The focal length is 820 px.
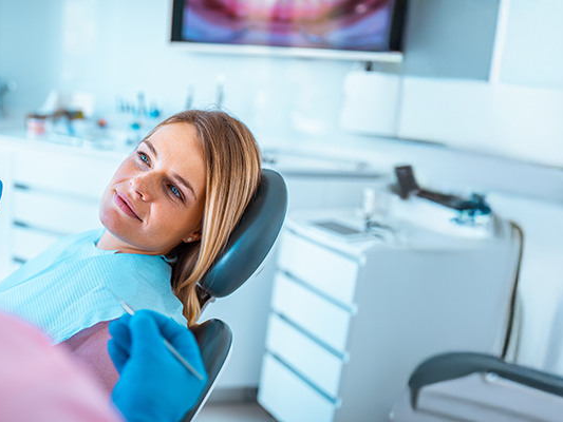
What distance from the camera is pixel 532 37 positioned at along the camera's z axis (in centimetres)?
202

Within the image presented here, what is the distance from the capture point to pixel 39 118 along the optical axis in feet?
9.11

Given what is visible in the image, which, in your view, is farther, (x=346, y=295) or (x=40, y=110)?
(x=40, y=110)

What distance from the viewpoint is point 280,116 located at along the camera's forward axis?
8.64ft

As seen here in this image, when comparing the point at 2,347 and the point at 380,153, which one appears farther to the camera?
the point at 380,153

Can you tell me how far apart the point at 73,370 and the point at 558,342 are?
1.88 meters

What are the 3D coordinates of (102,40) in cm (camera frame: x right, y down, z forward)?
(-66, -62, 292)

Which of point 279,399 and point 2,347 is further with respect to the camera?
point 279,399

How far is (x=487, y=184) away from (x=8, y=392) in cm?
189

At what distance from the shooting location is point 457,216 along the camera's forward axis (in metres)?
2.15

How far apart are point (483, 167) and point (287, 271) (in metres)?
0.54

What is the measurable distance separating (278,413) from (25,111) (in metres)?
1.66

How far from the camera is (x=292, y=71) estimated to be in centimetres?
257

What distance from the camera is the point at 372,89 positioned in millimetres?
2376

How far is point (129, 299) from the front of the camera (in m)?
1.21

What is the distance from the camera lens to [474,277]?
2.11 metres

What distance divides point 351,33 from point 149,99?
31.9 inches

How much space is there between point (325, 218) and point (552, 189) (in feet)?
1.68

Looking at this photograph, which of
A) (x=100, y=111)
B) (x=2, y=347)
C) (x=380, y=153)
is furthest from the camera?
(x=100, y=111)

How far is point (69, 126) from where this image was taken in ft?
9.25

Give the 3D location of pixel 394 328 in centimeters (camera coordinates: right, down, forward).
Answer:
(24, 28, 202)

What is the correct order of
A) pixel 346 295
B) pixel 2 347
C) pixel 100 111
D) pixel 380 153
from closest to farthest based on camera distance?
pixel 2 347 < pixel 346 295 < pixel 380 153 < pixel 100 111

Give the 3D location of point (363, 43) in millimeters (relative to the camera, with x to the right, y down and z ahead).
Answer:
(206, -462, 2363)
